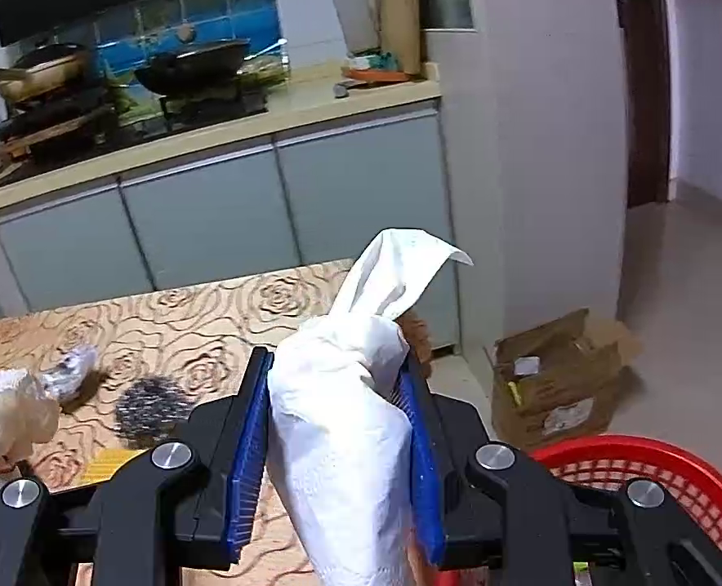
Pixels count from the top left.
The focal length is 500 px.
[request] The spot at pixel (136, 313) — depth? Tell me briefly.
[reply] Roughly 22.6 inches from the viewpoint.
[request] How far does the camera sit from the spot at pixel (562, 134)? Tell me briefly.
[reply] Roughly 34.8 inches.
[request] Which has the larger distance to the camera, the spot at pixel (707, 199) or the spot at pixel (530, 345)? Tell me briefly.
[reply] My answer is the spot at pixel (707, 199).
